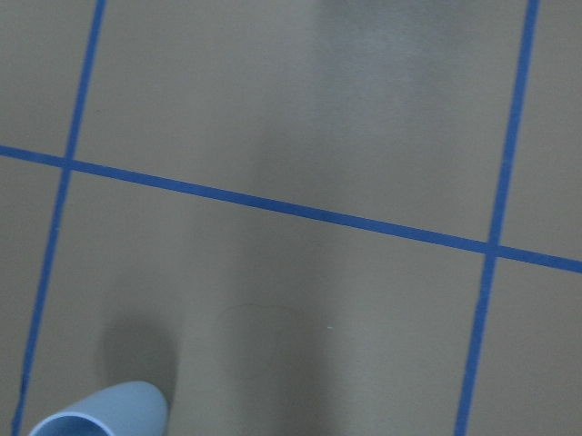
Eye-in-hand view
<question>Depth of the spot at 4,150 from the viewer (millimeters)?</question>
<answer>412</answer>
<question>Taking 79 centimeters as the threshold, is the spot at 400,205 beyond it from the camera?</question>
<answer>no</answer>
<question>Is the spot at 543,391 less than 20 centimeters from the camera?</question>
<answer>no</answer>
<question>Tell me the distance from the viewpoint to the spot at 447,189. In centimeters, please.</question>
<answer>37.2</answer>
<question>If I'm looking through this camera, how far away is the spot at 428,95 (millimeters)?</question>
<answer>376</answer>
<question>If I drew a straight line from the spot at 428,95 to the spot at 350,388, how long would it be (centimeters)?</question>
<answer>27.1</answer>
